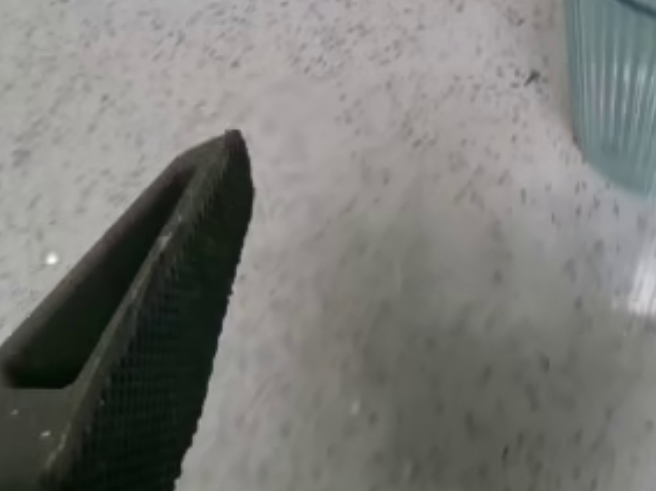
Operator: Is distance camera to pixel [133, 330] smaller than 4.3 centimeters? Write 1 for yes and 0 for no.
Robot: 0
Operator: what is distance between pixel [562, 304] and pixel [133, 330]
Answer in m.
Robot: Best guess: 0.201 meters.
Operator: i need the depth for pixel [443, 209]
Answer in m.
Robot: Somewhere near 0.287 meters.
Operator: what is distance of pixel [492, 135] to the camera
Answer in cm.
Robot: Maybe 29.5 centimeters.
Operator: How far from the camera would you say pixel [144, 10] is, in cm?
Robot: I'd say 37.3 centimeters.
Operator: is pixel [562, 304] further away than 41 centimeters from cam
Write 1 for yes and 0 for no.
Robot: 0
